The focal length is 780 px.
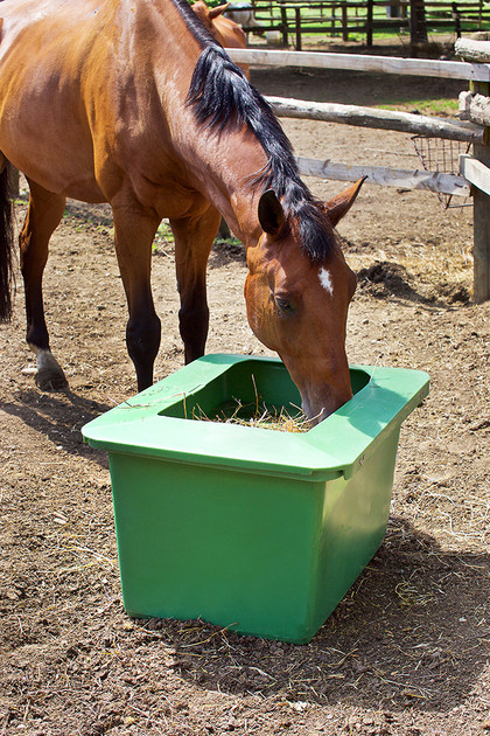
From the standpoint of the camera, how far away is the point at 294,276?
241cm

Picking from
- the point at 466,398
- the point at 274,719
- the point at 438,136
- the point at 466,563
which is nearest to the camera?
the point at 274,719

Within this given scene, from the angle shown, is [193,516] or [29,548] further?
[29,548]

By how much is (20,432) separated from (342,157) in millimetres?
5716

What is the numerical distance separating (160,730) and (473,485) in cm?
176

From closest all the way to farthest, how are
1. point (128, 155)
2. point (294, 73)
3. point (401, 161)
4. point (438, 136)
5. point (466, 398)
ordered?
point (128, 155), point (466, 398), point (438, 136), point (401, 161), point (294, 73)

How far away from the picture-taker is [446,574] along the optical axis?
271 centimetres

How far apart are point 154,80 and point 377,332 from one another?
2.26 m

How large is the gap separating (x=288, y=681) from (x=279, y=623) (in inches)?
7.5

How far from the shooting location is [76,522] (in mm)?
3100

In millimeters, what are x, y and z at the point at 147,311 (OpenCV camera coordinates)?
(-448, -260, 3609)

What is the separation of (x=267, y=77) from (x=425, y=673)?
44.8 feet

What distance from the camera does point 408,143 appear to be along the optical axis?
9.01 metres

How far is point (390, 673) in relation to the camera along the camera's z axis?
2219 millimetres

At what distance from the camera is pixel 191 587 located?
241 centimetres

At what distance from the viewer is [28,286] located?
463 cm

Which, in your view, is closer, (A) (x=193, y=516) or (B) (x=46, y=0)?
(A) (x=193, y=516)

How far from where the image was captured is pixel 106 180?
3486 millimetres

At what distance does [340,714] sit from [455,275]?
409 cm

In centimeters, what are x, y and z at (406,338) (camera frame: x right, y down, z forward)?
(99, -18, 480)

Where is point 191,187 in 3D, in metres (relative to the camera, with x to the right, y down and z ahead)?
(-0.23, -0.78, 3.40)

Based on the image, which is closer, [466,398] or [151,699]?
[151,699]

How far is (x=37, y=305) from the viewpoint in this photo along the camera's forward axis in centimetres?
459
